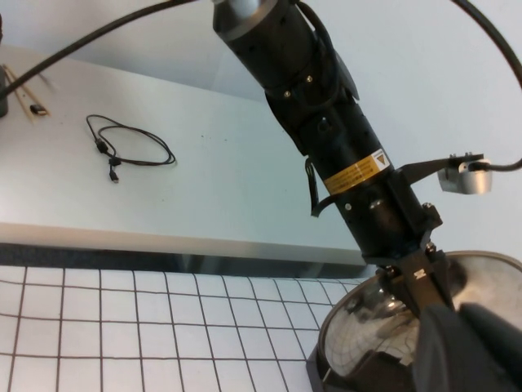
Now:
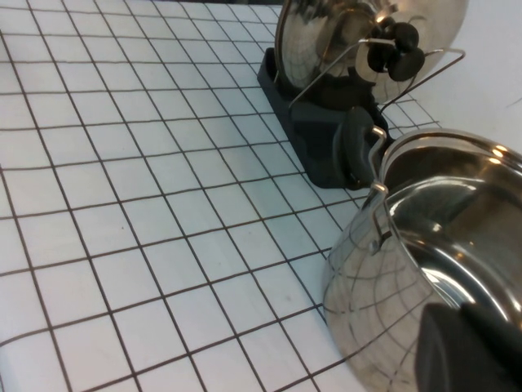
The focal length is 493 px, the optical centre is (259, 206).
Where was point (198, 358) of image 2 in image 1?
out of view
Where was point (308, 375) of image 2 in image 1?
out of view
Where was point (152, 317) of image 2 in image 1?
out of view
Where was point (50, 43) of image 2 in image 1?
[105, 333]
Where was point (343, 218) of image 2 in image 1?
out of view
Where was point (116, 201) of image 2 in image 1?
out of view
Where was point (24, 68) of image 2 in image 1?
[68, 365]
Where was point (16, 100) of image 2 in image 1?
out of view
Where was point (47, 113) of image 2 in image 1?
out of view
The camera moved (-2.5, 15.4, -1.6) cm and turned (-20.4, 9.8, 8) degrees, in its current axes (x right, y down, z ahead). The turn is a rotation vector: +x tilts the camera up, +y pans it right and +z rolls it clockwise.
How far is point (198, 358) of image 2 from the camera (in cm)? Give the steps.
Same point in image 1: out of view, so can't triangulate
Depth by eye ≈ 36.9 cm
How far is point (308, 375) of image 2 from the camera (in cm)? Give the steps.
Same point in image 1: out of view, so can't triangulate
Depth by eye ≈ 39.1 cm
